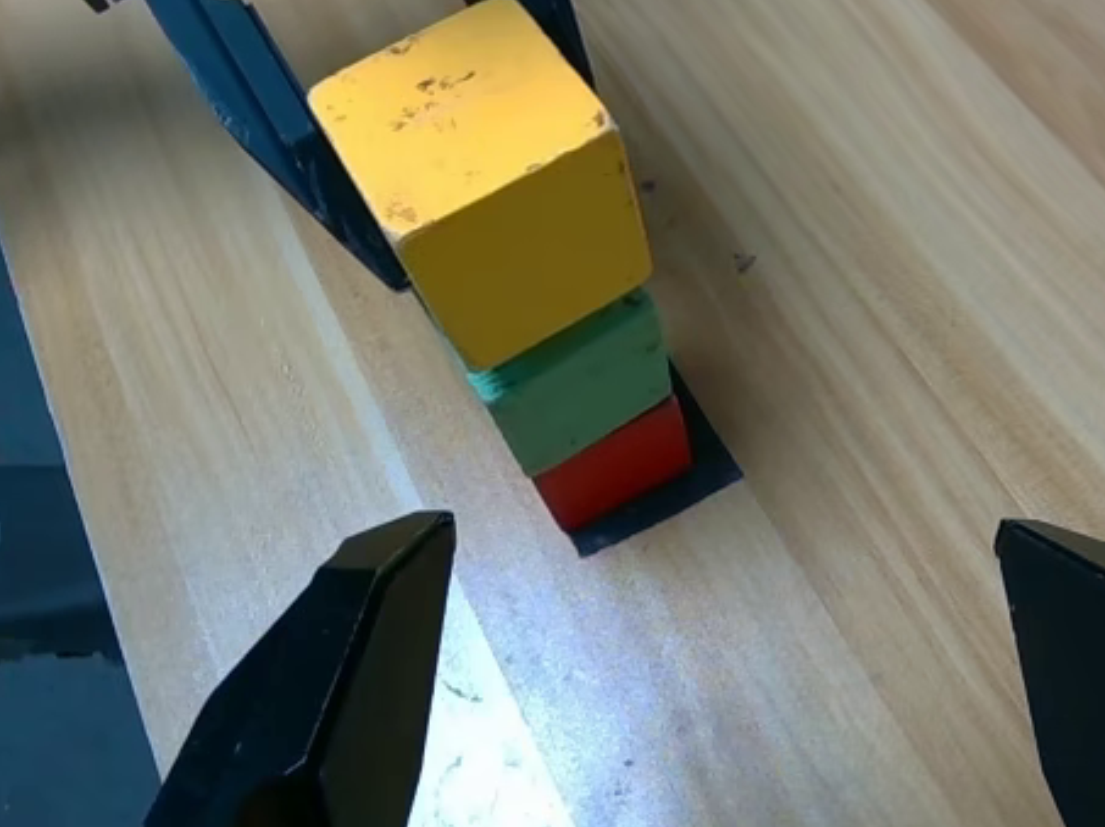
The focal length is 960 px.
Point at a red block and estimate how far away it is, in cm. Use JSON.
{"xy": [608, 459], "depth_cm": 23.8}
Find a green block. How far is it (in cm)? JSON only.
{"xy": [584, 381], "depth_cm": 20.4}
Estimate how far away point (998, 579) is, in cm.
23.9
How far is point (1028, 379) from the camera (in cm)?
26.0
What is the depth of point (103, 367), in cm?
30.0
